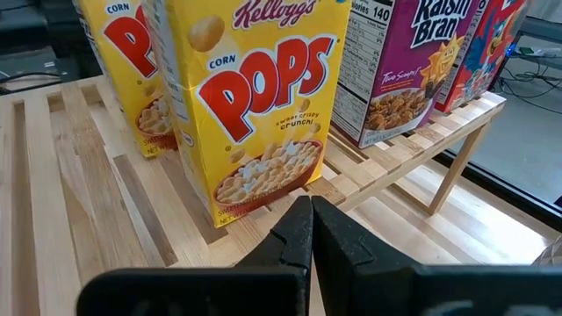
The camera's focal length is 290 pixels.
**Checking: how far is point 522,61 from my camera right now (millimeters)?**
2748 mm

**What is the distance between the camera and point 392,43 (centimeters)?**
15.5 cm

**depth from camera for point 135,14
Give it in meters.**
0.146 m

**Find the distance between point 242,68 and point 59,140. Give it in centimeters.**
17.9 cm

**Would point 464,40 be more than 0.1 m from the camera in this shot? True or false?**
true

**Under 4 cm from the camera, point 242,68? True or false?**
false

